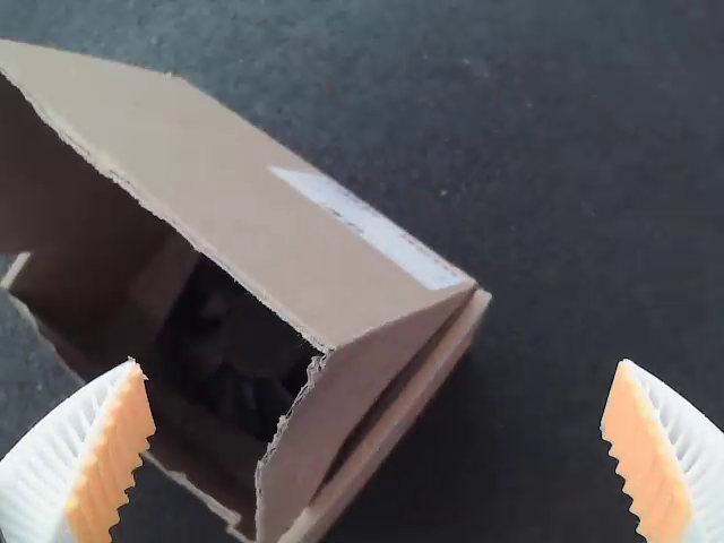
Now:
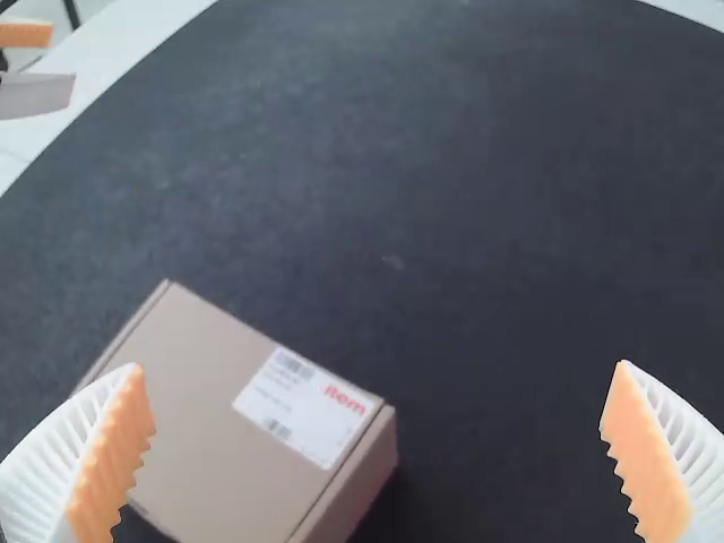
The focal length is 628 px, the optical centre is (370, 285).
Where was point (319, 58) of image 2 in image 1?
out of view
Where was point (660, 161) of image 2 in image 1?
out of view
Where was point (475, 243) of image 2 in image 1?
[578, 67]
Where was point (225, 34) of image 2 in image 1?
out of view
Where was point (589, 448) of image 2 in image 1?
[698, 361]
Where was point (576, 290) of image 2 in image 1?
[695, 151]
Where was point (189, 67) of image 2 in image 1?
out of view
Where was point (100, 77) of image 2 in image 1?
out of view
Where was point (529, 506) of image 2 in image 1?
hidden
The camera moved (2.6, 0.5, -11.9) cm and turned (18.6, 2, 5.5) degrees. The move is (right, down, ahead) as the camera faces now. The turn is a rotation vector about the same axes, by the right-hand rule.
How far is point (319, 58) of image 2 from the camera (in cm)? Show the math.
In image 1: out of view, so can't triangulate
Depth by eye ≈ 69.0 cm
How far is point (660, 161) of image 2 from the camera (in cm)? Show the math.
In image 1: out of view, so can't triangulate
Depth by eye ≈ 55.6 cm
